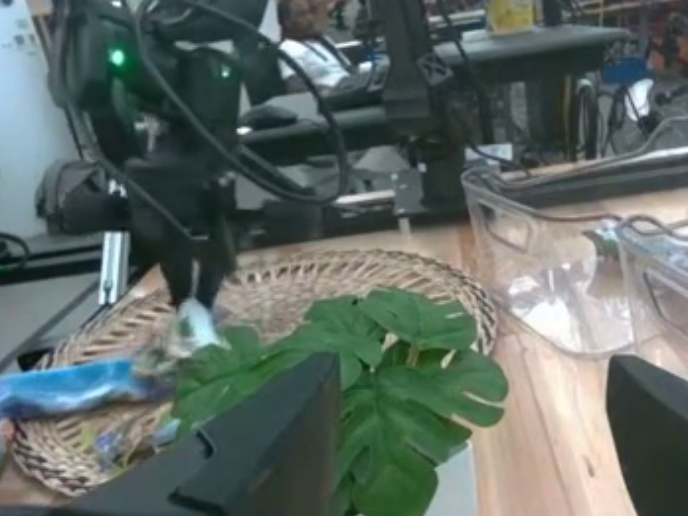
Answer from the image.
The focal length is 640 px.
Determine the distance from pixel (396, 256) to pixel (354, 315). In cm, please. ~40.1cm
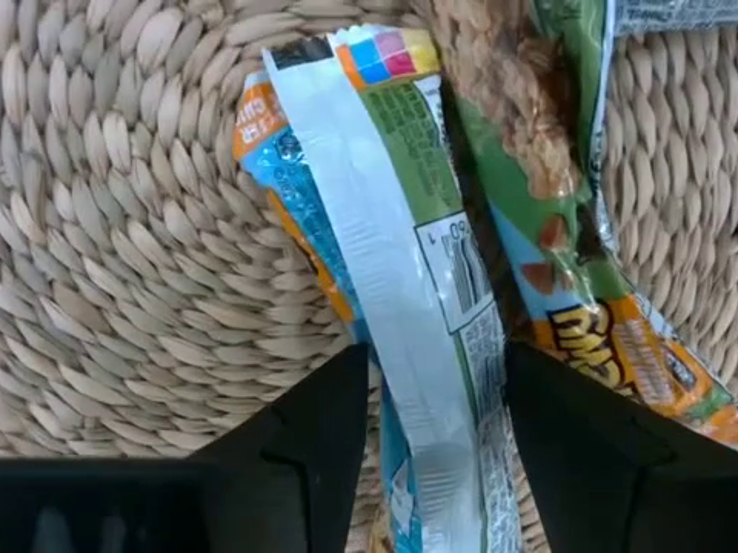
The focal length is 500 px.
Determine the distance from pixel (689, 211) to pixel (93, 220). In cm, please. ~14.5cm
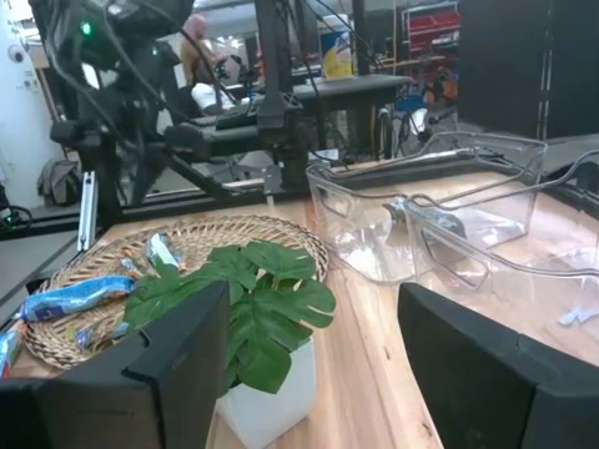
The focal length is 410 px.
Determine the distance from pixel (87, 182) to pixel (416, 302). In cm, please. ~75.7cm
